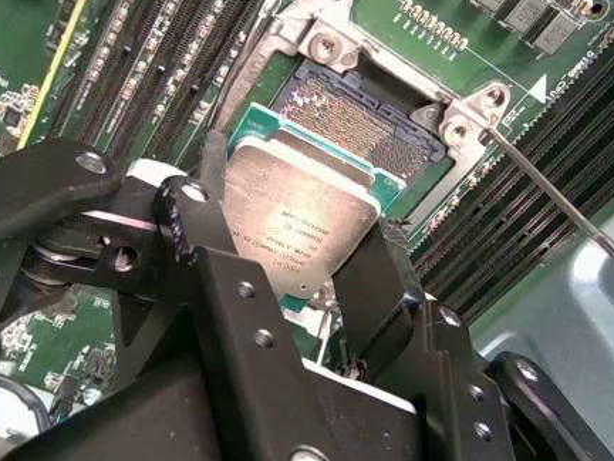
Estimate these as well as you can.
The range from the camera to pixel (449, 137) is 17 cm.
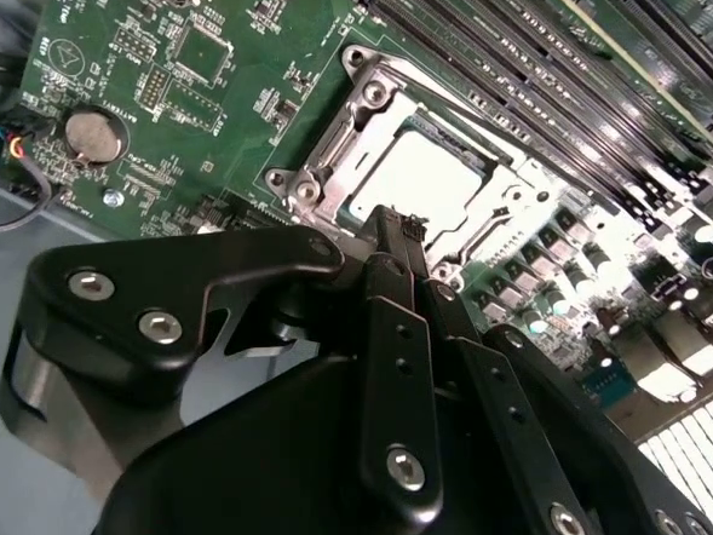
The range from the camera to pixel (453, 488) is 7 cm.
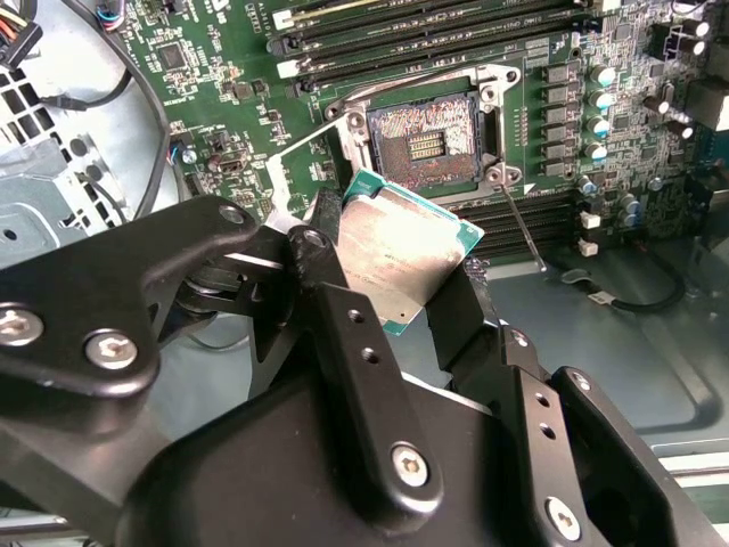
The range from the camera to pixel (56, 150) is 20 cm.
